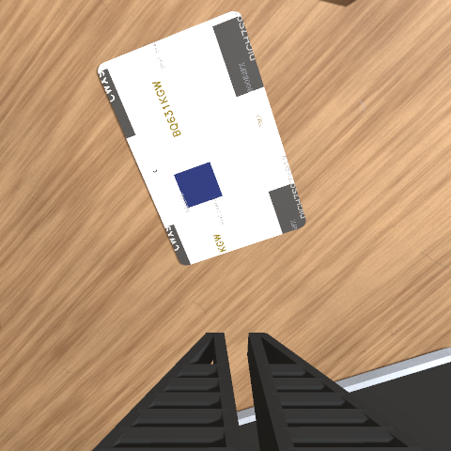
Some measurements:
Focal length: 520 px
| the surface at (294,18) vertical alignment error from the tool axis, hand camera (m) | up: 0.06 |
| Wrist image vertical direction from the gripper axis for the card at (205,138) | up |
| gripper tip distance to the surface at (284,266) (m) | 0.12 |
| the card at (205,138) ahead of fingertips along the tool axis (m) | 0.11 |
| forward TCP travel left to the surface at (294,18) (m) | 0.11 |
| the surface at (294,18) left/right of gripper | right |
